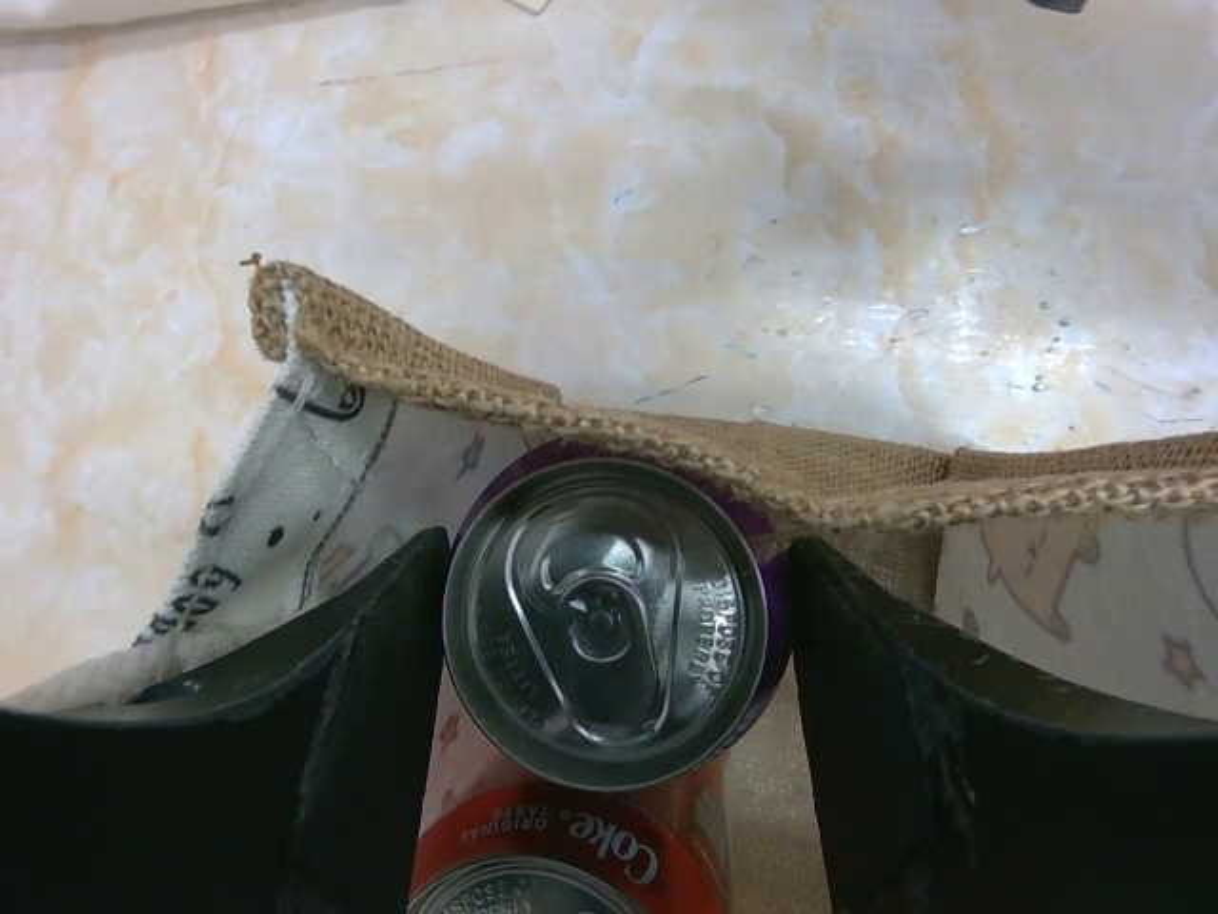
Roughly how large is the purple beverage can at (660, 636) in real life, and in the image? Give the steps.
Actual size: about 5.8 cm
Endpoints: (447, 582), (785, 668)
Apparent size = sqrt((785 - 447)^2 + (668 - 582)^2) = 349 px
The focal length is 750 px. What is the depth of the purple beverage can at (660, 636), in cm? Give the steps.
Depth = focal length * actual size / apparent size = 750 * 5.8 / 349 = 12.5 cm
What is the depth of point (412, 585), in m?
0.116
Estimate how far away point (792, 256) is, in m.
0.233
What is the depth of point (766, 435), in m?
0.230
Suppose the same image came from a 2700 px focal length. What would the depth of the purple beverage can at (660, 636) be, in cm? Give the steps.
Depth = focal length * actual size / apparent size = 2700 * 5.8 / 349 = 44.9 cm
